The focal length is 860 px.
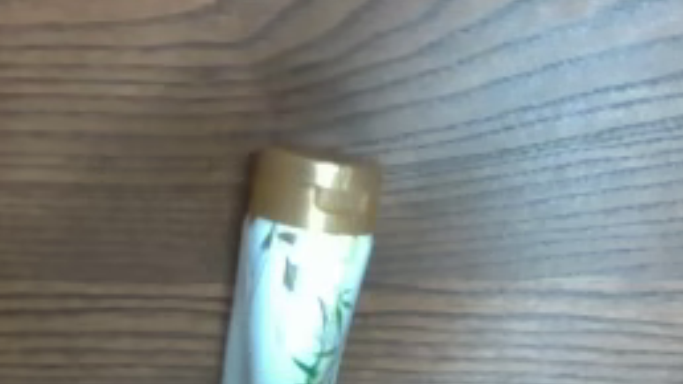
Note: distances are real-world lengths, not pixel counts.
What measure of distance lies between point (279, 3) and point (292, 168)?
0.264 ft

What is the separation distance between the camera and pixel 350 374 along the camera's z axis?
14.08 inches

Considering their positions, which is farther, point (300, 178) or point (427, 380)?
point (427, 380)

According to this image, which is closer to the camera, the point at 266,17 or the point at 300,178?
the point at 300,178

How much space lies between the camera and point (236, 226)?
0.358 m

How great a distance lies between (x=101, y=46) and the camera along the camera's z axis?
35.7cm

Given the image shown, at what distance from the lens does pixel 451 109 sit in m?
0.347

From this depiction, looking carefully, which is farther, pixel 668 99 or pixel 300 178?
pixel 668 99

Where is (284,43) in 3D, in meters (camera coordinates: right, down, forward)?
(-0.023, -0.061, 0.351)

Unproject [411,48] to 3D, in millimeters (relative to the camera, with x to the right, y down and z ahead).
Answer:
(29, -59, 347)

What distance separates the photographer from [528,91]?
344mm

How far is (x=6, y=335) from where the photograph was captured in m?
0.367

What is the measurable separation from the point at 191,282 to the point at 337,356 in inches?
2.81

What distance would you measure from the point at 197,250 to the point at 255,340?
0.200 ft

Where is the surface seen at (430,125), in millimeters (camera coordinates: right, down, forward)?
(37, -27, 349)

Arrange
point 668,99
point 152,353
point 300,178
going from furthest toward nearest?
point 152,353 > point 668,99 > point 300,178

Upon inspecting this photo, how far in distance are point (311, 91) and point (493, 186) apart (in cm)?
8.4

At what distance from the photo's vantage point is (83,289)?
0.364 meters

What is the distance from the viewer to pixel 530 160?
1.136 feet

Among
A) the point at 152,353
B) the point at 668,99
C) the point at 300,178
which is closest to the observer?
the point at 300,178

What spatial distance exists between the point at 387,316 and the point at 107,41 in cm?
16.0

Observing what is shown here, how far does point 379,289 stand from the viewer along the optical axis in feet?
1.163

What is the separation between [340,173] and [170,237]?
8.9cm
